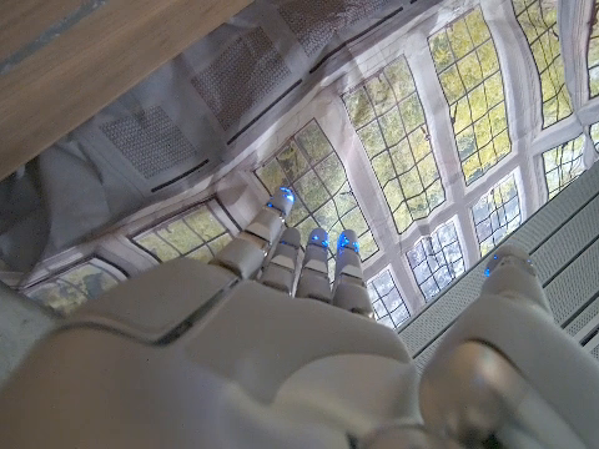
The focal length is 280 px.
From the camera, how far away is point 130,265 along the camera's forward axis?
2.003 ft

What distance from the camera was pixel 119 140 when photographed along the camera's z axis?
1.898 ft

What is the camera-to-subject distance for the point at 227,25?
1.809 ft

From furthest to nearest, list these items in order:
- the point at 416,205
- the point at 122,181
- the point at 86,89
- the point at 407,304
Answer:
1. the point at 407,304
2. the point at 416,205
3. the point at 122,181
4. the point at 86,89

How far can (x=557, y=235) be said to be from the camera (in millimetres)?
1410

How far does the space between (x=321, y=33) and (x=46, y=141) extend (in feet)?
1.623

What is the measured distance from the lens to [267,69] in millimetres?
546

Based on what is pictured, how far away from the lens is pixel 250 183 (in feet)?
2.013

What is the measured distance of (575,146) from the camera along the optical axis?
728mm

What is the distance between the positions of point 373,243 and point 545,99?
589 mm

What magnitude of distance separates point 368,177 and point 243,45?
0.335m

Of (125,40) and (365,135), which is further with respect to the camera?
(365,135)

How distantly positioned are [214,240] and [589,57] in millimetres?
1101

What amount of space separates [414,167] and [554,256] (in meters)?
1.385

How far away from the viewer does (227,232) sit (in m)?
0.619

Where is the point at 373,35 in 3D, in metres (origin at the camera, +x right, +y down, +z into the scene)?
(0.148, -0.340, 0.535)

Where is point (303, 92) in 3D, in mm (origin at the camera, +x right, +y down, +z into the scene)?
(13, -238, 558)

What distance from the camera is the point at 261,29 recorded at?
544mm

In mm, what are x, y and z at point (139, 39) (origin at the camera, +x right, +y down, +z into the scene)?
(-208, -228, 419)

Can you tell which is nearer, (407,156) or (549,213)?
(407,156)

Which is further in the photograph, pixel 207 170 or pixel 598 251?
pixel 598 251

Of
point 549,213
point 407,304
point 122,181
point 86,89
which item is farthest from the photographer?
point 549,213

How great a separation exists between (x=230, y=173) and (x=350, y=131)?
259mm
